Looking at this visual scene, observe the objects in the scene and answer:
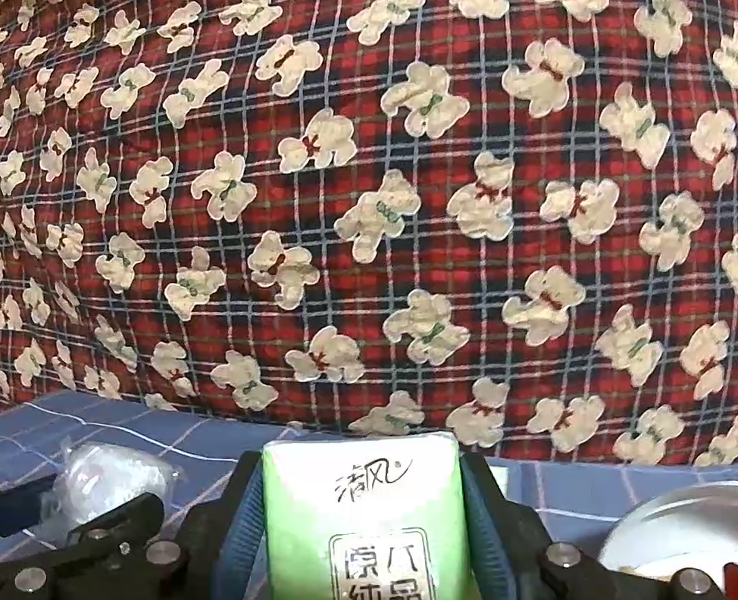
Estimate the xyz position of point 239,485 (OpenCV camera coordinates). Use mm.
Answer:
(-29, 41, 96)

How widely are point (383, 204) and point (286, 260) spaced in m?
0.106

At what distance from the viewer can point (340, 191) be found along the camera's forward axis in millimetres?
416

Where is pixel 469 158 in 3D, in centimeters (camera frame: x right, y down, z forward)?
(8.8, -12.5, 39.0)

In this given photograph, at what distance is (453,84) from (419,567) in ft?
1.277

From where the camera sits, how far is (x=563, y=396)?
419 mm

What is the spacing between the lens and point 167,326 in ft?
1.588

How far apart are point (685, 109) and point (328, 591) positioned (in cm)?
47.9

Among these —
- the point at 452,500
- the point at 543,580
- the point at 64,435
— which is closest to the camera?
the point at 543,580

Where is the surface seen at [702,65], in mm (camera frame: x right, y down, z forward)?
(332, -245, 334)

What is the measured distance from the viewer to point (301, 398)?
469mm

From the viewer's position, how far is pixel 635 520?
0.209 m

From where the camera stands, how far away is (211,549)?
0.075 m

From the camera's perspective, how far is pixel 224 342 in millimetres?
472

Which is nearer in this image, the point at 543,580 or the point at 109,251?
the point at 543,580

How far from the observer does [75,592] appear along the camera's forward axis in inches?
2.41

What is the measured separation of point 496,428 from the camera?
0.439 metres

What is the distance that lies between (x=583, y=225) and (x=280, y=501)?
374 mm

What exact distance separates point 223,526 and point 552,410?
1.334ft

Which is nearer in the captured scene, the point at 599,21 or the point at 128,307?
the point at 599,21

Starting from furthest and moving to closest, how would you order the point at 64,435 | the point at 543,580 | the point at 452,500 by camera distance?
the point at 64,435
the point at 452,500
the point at 543,580

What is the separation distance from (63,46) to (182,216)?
386 millimetres

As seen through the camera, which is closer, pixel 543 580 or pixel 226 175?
pixel 543 580
